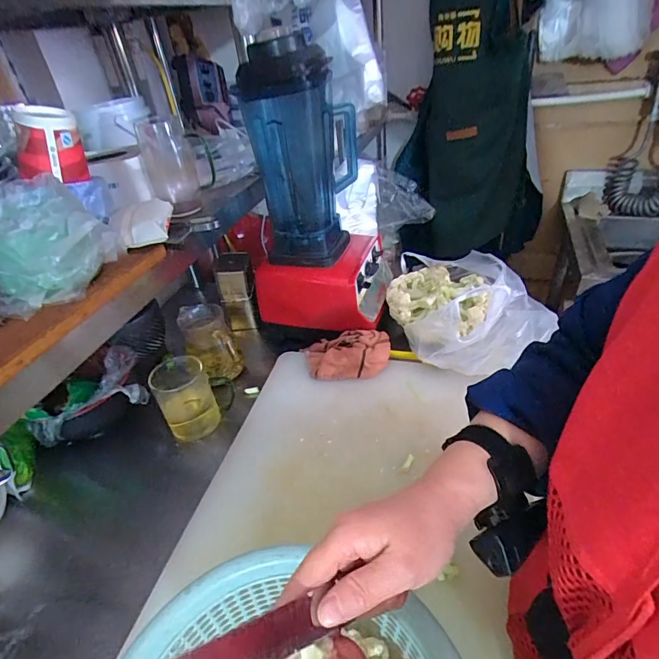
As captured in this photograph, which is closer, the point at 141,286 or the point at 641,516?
the point at 641,516

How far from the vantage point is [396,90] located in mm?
1058

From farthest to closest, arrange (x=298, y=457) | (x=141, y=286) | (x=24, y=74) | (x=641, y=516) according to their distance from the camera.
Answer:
1. (x=24, y=74)
2. (x=298, y=457)
3. (x=141, y=286)
4. (x=641, y=516)

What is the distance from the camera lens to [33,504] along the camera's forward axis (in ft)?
2.04

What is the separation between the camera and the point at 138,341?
0.76m

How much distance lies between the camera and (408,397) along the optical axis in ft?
2.12

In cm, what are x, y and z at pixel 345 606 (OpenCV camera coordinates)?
(0.9, 16.4, 24.7)

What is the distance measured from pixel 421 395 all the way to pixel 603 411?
408 millimetres

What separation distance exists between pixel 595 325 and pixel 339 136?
0.58m

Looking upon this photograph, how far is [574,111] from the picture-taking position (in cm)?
108.4

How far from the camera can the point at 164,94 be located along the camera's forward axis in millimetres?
912

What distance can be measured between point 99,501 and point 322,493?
0.40m

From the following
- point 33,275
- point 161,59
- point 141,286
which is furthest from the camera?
point 161,59

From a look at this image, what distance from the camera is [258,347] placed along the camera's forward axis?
0.90 m

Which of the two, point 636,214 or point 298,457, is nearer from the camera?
point 298,457

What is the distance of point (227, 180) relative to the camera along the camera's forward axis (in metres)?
0.71

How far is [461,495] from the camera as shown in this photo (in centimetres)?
28.7

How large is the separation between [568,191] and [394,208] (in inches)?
21.16

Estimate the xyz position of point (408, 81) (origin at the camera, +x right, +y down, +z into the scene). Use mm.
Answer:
(206, -644, 1084)

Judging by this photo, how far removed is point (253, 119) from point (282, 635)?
637 millimetres

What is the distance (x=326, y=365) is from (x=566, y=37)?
3.286 ft

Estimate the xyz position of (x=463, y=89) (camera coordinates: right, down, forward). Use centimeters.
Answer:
(30.4, -54.5, 94.9)
